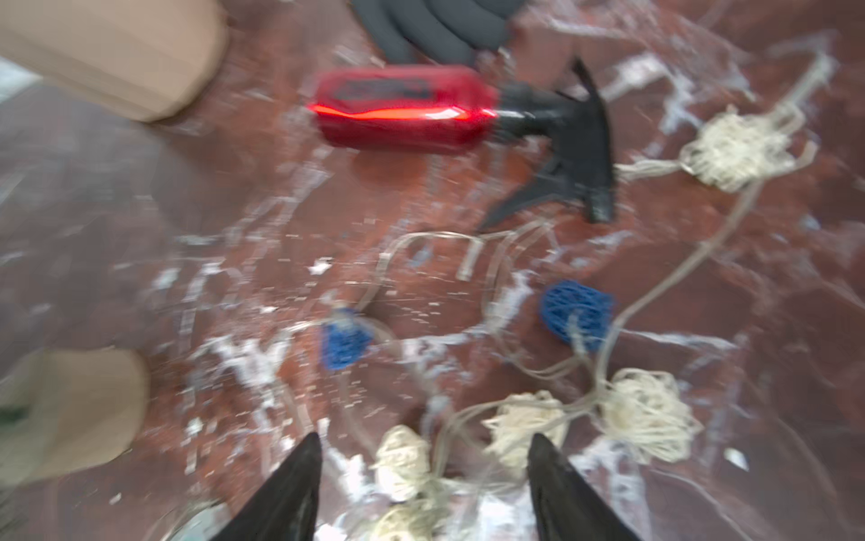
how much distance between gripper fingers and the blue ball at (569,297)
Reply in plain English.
Straight-line range from the fingertips to the blue ball at (569,297): 4.2 in.

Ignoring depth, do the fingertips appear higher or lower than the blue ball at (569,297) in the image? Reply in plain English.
The fingertips are lower in the image.

